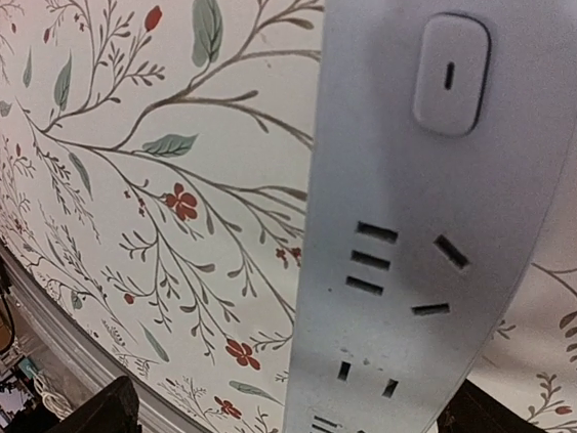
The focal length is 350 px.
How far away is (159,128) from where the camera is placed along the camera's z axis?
4.53 inches

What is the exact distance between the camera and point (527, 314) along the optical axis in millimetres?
80

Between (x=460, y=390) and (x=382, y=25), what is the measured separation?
0.290 feet

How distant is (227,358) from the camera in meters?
0.157

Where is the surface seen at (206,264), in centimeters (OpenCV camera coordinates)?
(-3.2, 1.9, 13.3)

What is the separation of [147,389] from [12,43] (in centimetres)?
28.3

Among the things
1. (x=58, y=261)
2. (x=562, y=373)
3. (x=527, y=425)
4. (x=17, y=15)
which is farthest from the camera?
(x=58, y=261)

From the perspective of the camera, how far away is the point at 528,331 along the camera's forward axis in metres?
0.082

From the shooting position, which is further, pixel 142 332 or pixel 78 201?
pixel 142 332

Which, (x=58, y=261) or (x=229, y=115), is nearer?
(x=229, y=115)

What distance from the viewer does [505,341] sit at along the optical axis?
0.086 m

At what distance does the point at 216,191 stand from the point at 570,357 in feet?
0.418

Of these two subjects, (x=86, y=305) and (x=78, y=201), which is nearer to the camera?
(x=78, y=201)

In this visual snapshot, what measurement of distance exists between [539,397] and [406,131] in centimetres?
10.7

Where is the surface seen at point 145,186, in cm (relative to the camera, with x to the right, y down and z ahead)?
(-5.7, -1.2, 13.2)

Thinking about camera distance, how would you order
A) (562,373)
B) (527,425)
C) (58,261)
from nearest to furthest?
(527,425), (562,373), (58,261)

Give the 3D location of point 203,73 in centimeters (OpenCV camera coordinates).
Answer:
(-2.6, -4.3, 9.8)

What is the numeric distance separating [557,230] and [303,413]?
8.9 cm

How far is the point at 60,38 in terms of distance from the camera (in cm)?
12.3

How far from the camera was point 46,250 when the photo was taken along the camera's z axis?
226 millimetres

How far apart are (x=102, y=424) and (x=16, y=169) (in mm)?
221

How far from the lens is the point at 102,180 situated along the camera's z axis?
5.74 inches

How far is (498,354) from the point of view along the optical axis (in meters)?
0.089
